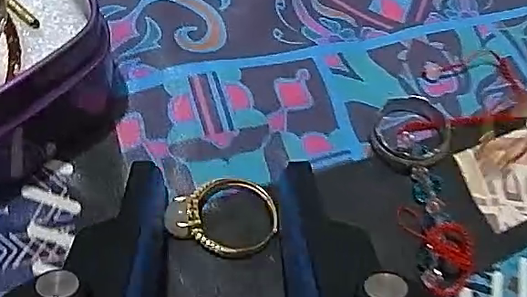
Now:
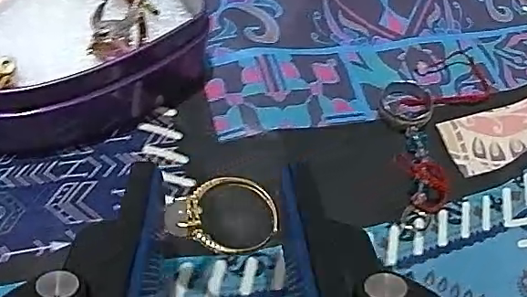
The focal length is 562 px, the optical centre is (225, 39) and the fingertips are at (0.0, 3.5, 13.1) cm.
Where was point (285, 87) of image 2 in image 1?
[232, 124]
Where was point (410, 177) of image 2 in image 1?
[420, 245]
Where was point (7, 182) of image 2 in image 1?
out of view
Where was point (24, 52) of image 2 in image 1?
out of view
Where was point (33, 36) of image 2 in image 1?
out of view
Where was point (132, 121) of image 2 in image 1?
[13, 184]
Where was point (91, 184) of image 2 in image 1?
out of view
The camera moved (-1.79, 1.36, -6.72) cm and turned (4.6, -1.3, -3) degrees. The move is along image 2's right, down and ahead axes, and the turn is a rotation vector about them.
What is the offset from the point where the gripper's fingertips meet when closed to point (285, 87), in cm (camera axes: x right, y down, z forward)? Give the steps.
In image 1: (232, 124)
Lens distortion: small
Without the rotation = (232, 124) rotated by (-4.6, 1.3, 3) degrees = (239, 171)
Disparity in y = 171 − 87 = 84 px
Pixels from centre = 171 − 39 = 132 px
Depth = (focal length × move down − pixels from centre × move ahead) / disparity = (562 × 1.36 − 132 × (-6.72)) / 84 = (764.32 − (-887.04)) / 84 = 1651.36 / 84 = 19.7 cm
Right of the camera = (x − centre x) × depth / focal length = (285 − 225) × 19.7 / 562 = 2.1 cm
Down from the camera = (y − centre y) × depth / focal length = (87 − 39) × 19.7 / 562 = 1.7 cm
From the fingertips = (right, down, depth) − fingertips = (2.1, 1.7, 19.7) − (0.0, 3.5, 13.1) = (2.1, -1.8, 6.6) cm
Is that point where the fingertips would close? no
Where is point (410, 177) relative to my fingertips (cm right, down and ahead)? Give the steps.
In image 1: (420, 245)
Lens distortion: large, but it mostly cancels out here
Without the rotation = (420, 245) rotated by (-4.6, 1.3, 3) degrees = (429, 311)
Disparity in y = 311 − 177 = 134 px
Pixels from centre = 311 − 39 = 272 px
Depth = (focal length × move down − pixels from centre × move ahead) / disparity = (562 × 1.36 − 272 × (-6.72)) / 134 = (764.32 − (-1827.84)) / 134 = 2592.16 / 134 = 19.3 cm
Right of the camera ≈ 6.8 cm
Down from the camera ≈ 5.0 cm
From the fingertips = (right, down, depth) − fingertips = (6.8, 5.0, 19.3) − (0.0, 3.5, 13.1) = (6.8, 1.5, 6.2) cm
Is that point where the fingertips would close? no
